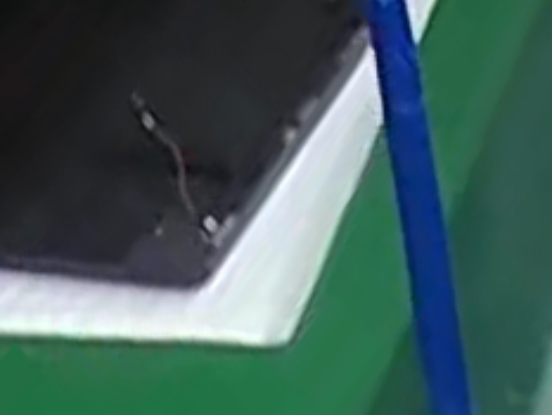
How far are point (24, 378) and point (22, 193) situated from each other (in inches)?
3.67

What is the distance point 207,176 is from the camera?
524 mm

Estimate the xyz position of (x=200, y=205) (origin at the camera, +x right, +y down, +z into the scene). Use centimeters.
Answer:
(-2.2, -0.1, 51.2)

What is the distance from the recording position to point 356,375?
0.44 meters

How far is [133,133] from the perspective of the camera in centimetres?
54.7

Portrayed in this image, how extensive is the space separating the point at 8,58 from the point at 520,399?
0.27 metres

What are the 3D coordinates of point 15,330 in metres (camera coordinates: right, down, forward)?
(-0.068, 0.033, 0.465)

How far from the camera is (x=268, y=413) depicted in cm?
44.5

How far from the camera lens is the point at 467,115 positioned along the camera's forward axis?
55.8cm

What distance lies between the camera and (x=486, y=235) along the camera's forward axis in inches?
19.52

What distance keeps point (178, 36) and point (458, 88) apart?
0.319 ft

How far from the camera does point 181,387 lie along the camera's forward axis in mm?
452

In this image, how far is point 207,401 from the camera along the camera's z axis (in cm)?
45.0

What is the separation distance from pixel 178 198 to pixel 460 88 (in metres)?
0.12

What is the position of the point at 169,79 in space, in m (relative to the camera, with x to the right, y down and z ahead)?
(-0.034, -0.042, 0.571)

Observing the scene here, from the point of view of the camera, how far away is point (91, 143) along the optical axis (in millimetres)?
554
